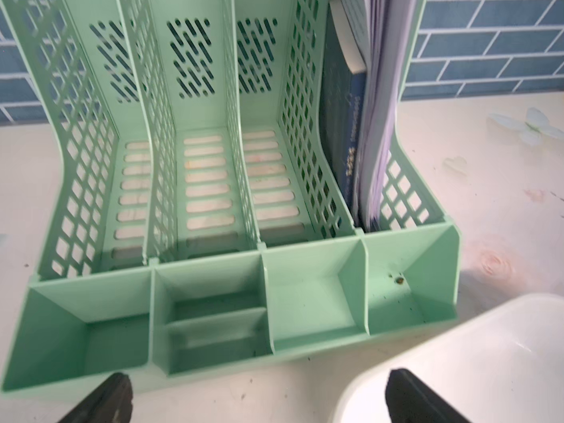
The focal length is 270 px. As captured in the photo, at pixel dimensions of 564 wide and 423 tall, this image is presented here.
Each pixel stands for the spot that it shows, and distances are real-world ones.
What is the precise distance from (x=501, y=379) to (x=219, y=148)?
1.254 feet

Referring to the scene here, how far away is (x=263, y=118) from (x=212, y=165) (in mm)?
107

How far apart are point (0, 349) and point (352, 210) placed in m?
0.333

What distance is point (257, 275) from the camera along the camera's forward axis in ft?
0.733

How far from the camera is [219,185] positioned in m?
0.337

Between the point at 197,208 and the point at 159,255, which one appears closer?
the point at 159,255

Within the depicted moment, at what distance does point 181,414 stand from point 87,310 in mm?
111

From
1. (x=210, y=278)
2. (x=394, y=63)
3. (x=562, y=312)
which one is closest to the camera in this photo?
(x=394, y=63)

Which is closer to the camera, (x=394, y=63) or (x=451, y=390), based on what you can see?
(x=394, y=63)

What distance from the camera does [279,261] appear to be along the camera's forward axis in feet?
0.698

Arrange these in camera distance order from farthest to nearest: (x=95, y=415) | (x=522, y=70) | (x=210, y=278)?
(x=522, y=70) → (x=210, y=278) → (x=95, y=415)

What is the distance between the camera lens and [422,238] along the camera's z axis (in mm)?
241

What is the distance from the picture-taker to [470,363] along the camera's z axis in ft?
0.845

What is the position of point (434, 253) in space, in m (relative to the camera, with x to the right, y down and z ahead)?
(0.137, 0.036, 0.255)

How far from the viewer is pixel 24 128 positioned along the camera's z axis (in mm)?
374

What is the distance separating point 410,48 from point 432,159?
30.2cm

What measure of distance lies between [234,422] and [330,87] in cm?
26.5

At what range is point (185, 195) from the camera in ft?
1.061

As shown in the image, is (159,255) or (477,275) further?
(477,275)

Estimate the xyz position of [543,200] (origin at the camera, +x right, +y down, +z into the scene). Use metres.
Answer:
(0.350, -0.014, 0.392)

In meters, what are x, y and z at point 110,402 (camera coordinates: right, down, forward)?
(-0.052, 0.054, 0.076)

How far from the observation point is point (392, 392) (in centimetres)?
8.4

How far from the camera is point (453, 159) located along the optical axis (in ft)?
1.374
